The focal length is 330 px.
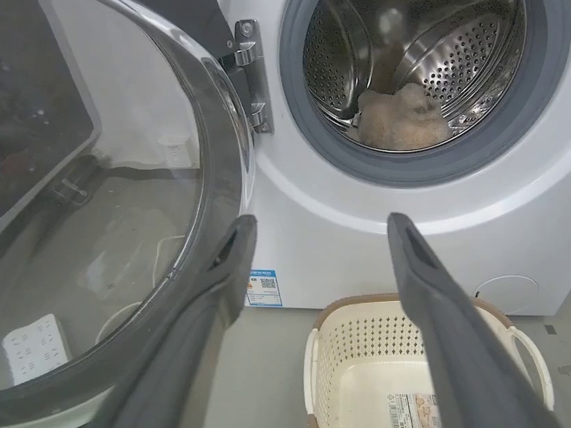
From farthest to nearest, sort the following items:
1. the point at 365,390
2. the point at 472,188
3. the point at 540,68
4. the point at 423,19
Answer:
the point at 423,19, the point at 365,390, the point at 472,188, the point at 540,68

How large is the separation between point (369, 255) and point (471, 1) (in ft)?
1.757

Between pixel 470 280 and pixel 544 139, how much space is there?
0.874 feet

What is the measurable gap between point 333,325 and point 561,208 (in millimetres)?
387

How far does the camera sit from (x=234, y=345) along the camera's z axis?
26.57 inches

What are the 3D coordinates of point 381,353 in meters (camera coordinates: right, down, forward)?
(0.173, 0.253, 0.589)

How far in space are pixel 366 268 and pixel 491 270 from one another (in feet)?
0.695

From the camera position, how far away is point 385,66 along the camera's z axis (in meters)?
0.729

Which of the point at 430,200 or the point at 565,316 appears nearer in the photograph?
the point at 430,200

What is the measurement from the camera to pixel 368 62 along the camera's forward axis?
731 millimetres

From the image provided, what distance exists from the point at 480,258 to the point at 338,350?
287 mm

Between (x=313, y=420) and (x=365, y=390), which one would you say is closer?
(x=313, y=420)

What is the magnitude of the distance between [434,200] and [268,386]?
1.413 feet

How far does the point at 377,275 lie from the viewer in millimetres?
581

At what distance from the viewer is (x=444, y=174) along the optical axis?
45.9 cm

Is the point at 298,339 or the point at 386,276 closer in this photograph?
the point at 386,276

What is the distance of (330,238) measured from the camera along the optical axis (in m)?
0.548

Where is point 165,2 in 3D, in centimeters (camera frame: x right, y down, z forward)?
(-10.0, -17.6, 28.0)

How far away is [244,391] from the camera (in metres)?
0.604

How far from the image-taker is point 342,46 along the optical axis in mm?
715

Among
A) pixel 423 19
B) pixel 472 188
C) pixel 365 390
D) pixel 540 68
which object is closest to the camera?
pixel 540 68

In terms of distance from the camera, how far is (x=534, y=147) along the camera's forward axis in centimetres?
40.6

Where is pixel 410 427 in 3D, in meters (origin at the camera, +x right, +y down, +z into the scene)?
(0.194, 0.335, 0.502)
